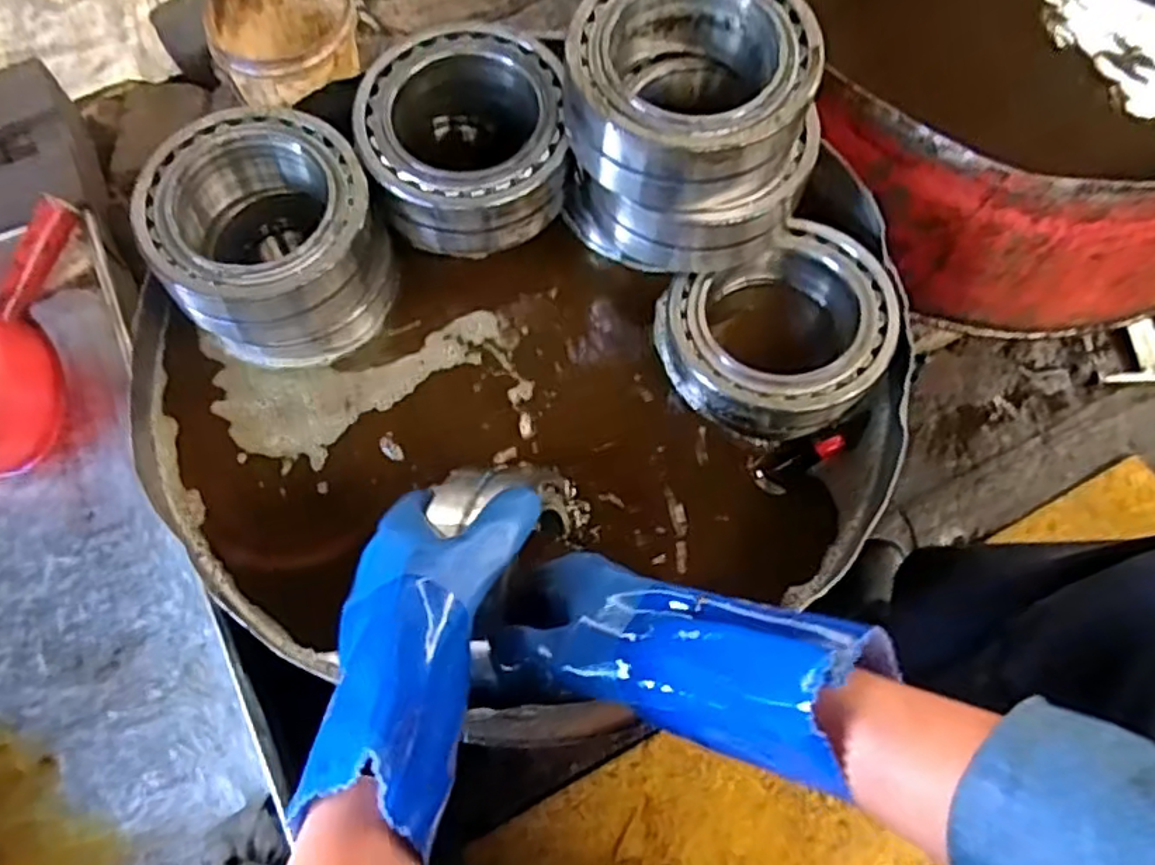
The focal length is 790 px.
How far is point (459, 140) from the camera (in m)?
0.56
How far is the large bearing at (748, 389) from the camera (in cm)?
58.9
